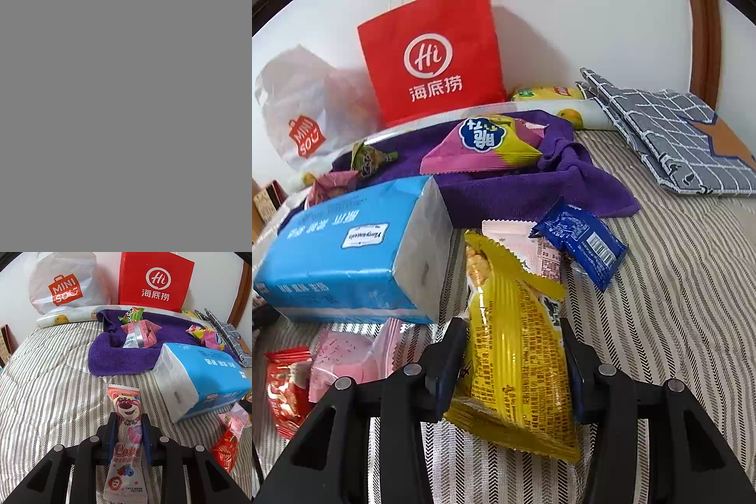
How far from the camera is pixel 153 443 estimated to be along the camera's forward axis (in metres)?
0.068

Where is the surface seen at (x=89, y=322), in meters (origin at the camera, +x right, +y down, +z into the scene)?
(-0.105, -0.159, 0.304)

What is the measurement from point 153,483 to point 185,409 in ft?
0.265

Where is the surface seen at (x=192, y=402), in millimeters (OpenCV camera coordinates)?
(60, 21, 94)

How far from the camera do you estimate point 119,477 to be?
6.5cm

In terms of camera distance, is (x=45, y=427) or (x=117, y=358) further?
(x=117, y=358)

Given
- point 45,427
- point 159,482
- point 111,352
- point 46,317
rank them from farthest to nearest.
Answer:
point 46,317 → point 111,352 → point 45,427 → point 159,482

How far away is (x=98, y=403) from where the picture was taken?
13.7 centimetres

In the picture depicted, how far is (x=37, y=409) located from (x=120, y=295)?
0.383 m

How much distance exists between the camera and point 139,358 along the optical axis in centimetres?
15.8

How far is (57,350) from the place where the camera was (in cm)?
20.7

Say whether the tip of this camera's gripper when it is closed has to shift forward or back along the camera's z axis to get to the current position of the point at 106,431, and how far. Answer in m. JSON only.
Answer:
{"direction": "back", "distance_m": 0.048}

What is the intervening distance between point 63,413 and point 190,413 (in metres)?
0.142

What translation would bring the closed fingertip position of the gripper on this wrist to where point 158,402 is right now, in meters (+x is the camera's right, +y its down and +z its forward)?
(0.039, -0.014, 0.018)

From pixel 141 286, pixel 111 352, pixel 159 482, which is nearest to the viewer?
pixel 159 482

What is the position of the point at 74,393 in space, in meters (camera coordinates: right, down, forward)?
(-0.066, 0.020, 0.143)

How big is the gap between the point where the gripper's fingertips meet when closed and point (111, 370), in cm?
6.9

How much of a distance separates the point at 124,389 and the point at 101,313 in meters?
0.222

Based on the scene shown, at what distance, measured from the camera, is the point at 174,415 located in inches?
4.78

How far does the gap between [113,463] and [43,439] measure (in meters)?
0.085

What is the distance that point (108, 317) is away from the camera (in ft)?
0.875

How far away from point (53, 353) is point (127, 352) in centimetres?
15.3

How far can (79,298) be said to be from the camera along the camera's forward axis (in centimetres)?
26.5

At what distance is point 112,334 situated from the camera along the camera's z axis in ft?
0.640

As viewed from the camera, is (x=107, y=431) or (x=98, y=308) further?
(x=98, y=308)

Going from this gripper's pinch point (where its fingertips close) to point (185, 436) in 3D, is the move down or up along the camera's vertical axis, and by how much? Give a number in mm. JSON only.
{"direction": "down", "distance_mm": 22}
